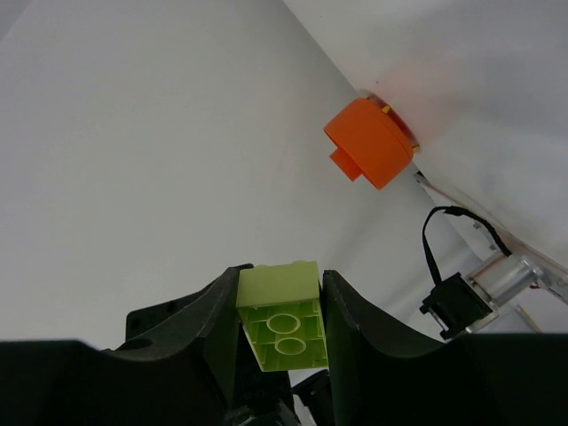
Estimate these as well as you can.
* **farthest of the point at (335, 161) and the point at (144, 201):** The point at (144, 201)
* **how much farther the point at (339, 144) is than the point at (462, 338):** 53 centimeters
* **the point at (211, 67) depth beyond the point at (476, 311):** 19 centimeters
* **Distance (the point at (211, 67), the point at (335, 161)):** 32 centimeters
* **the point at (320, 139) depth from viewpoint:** 78 centimeters
